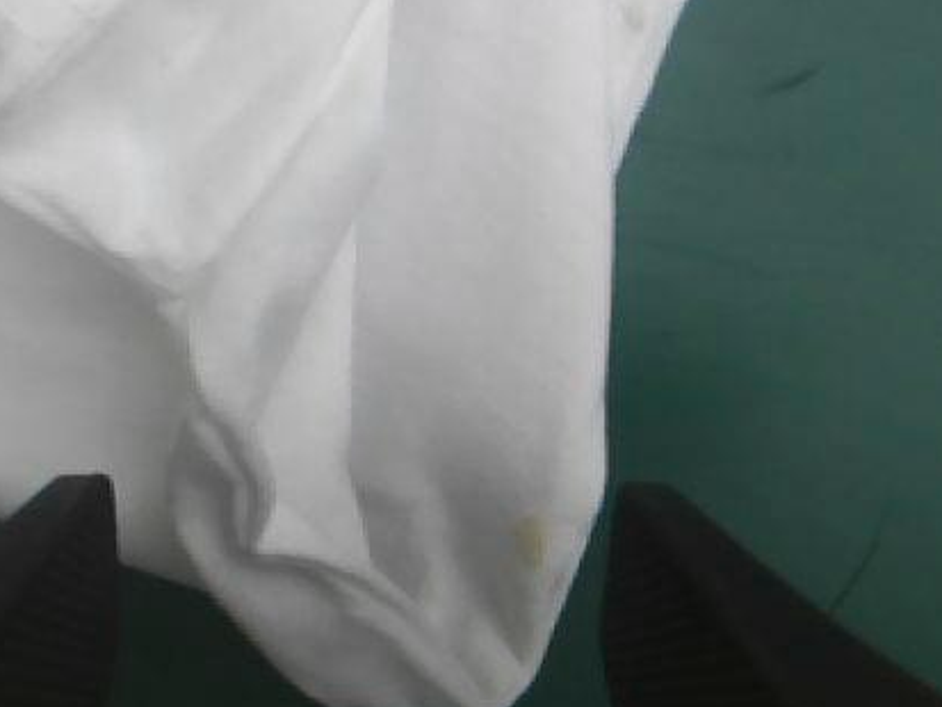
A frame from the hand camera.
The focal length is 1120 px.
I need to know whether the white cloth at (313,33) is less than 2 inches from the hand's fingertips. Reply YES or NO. NO
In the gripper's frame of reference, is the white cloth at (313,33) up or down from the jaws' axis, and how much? 2.0 inches up
